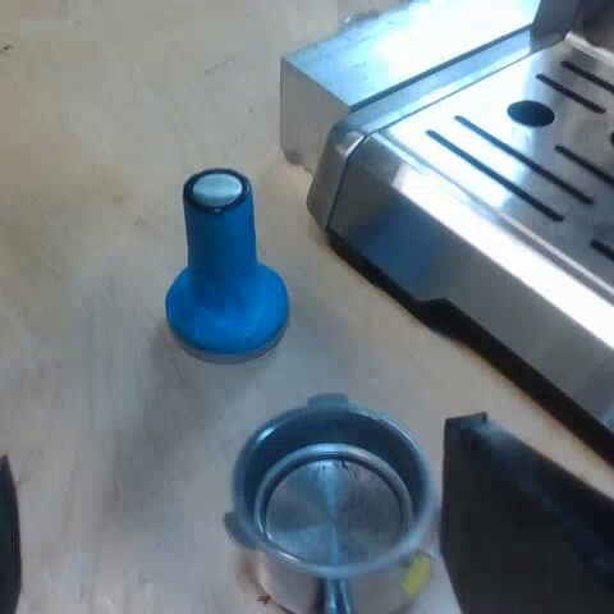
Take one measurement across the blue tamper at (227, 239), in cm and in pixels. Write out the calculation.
True size: about 7.5 cm
Edge pixels: (227, 169), (227, 360)
Size in pixels = 360 - 169 = 191 px
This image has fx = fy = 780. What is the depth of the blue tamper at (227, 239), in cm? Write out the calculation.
Distance from the camera = focal length * true size / size in pixels = 780 * 7.5 / 191 = 30.6 cm
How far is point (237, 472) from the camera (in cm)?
24.1
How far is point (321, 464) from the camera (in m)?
0.258
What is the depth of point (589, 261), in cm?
26.1
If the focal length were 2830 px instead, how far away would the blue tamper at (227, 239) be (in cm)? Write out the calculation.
Distance from the camera = focal length * true size / size in pixels = 2830 * 7.5 / 191 = 111.1 cm
